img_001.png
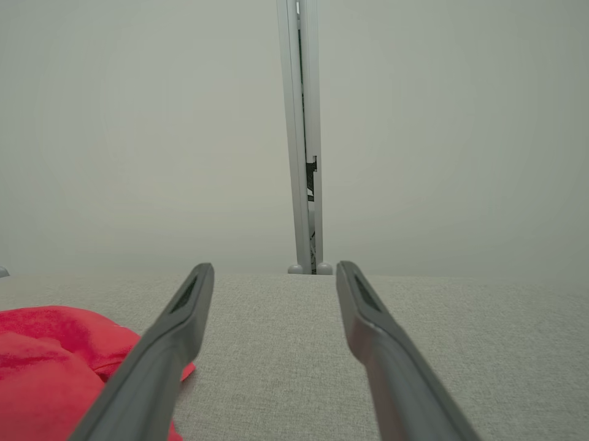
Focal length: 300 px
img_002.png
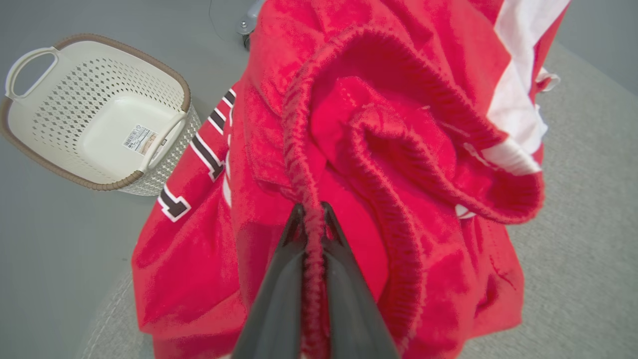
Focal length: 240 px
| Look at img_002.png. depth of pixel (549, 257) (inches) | 6.2 |
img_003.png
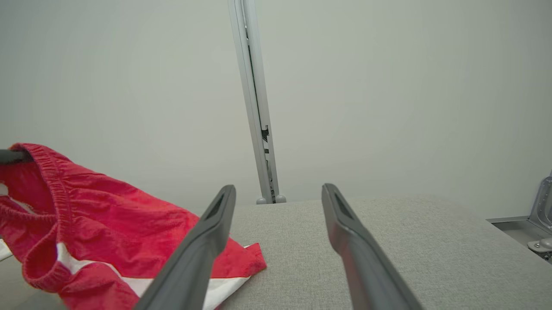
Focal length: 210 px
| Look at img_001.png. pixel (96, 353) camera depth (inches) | 9.0 |
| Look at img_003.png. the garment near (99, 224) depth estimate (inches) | 9.3 |
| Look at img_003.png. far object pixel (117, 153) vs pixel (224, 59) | pixel (117, 153) |
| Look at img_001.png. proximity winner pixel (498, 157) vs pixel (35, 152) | pixel (498, 157) |
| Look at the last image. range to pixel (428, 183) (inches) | 29.0 |
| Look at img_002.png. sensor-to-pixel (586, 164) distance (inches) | 7.3 |
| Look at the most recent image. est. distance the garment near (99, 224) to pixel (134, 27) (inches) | 25.6 |
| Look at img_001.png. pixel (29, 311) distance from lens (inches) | 11.2 |
